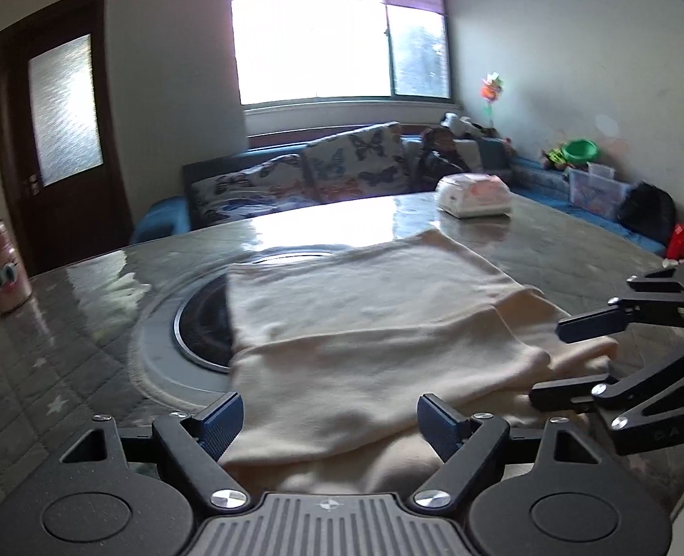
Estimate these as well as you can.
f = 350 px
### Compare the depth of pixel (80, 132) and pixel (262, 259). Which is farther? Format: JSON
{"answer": "pixel (80, 132)"}

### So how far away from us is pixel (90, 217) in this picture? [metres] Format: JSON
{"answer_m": 1.82}

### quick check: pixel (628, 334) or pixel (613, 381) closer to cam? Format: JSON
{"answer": "pixel (613, 381)"}

